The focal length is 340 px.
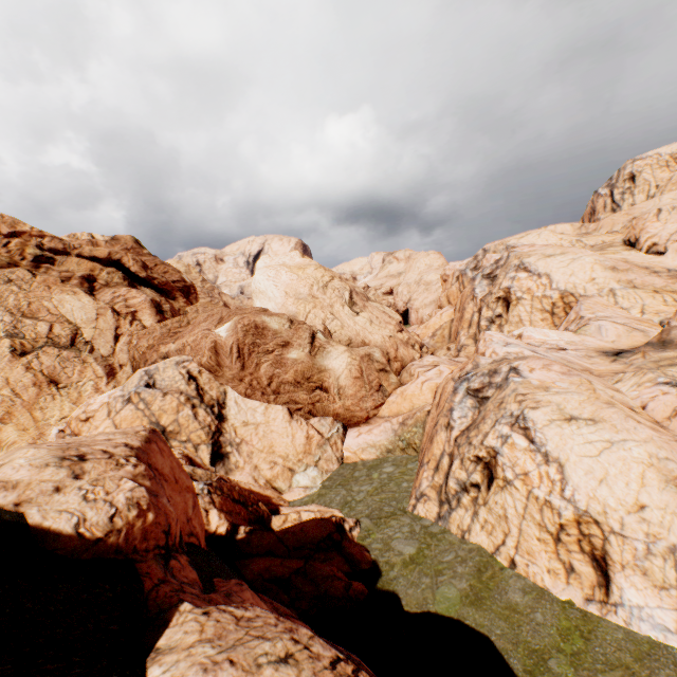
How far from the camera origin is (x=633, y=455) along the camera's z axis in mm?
12148

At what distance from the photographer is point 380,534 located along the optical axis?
1728 cm

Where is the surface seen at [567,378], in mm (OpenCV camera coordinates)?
(10619, 1839, 15695)

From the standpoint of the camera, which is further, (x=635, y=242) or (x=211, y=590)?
(x=635, y=242)

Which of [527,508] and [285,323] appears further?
[285,323]

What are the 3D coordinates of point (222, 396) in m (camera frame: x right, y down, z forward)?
(-9.76, 4.86, 28.52)

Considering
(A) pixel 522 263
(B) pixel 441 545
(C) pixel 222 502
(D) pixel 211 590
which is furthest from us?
(A) pixel 522 263

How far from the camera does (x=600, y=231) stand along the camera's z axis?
51.7 m

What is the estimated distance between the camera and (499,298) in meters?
36.9

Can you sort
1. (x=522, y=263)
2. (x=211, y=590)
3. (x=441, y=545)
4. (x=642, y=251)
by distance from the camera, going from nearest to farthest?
(x=211, y=590) < (x=441, y=545) < (x=522, y=263) < (x=642, y=251)

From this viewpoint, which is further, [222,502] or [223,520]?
[222,502]

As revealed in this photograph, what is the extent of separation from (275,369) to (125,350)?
54.0ft

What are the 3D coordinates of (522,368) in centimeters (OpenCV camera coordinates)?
(923, 152, 1703)

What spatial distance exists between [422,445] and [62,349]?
103 ft

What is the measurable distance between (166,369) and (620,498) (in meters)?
28.4

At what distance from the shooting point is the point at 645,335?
77.1 feet

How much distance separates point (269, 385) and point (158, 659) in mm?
25647

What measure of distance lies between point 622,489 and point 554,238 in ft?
154

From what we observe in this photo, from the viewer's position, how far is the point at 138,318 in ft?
121

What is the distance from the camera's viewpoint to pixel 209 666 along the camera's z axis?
11.5 ft

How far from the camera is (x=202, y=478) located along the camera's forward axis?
59.8ft

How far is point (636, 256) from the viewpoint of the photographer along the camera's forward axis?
39469 mm

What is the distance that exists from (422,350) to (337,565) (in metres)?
30.2
